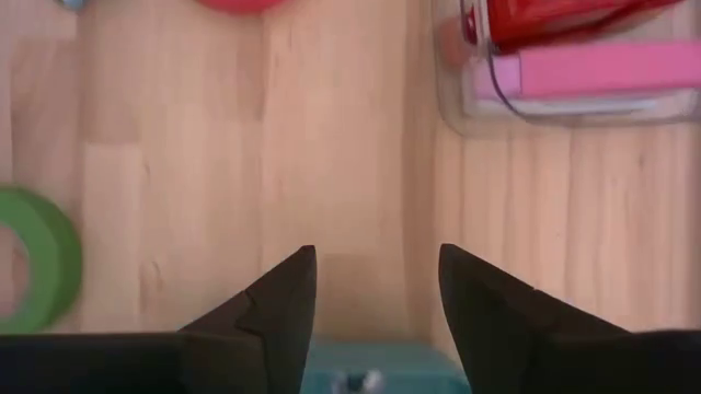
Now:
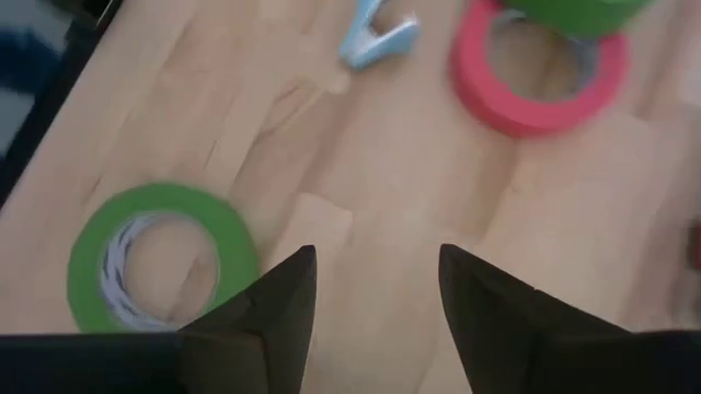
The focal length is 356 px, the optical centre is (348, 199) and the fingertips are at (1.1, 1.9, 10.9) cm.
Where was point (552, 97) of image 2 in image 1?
out of view
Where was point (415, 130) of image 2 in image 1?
[162, 43]
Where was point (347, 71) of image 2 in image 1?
[72, 11]
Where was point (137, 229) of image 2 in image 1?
out of view
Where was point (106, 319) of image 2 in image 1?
out of view
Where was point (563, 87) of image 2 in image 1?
out of view
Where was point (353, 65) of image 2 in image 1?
[70, 3]
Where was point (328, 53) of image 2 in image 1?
[41, 3]
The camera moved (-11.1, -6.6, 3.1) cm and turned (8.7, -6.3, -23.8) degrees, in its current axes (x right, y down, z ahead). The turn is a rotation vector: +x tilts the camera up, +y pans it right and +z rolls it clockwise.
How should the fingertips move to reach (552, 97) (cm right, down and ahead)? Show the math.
Match in image 1: out of view, so can't triangulate
Estimated depth ≈ 27.0 cm
Right of the camera ≈ 15.7 cm
Down from the camera ≈ -7.8 cm
From the fingertips = (right, down, depth) − fingertips = (15.7, -7.8, 27.0) − (1.1, 1.9, 10.9) = (14.6, -9.7, 16.1) cm
Would closing now pinch that exact spot? no
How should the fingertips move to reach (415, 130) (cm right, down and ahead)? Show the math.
Match in image 1: (162, 43)
Lens distortion: small
Without the rotation = (162, 43) rotated by (-8.7, 6.3, 23.8) degrees = (277, 60)
Disparity in x = 277 − 415 = -138 px
Pixels from centre = 277 − 348 = -71 px
Depth = (focal length × move right − pixels from centre × move ahead) / disparity = (356 × (-11.1) − (-71) × 3.1) / (-138) = (-3951.6 − (-220.1)) / (-138) = -3731.5 / (-138) = 27.0 cm
Right of the camera = (x − centre x) × depth / focal length = (415 − 348) × 27.0 / 356 = 5.1 cm
Down from the camera = (y − centre y) × depth / focal length = (130 − 199) × 27.0 / 356 = -5.2 cm
From the fingertips = (right, down, depth) − fingertips = (5.1, -5.2, 27.0) − (1.1, 1.9, 10.9) = (4.0, -7.1, 16.1) cm
Would closing now pinch that exact spot? no
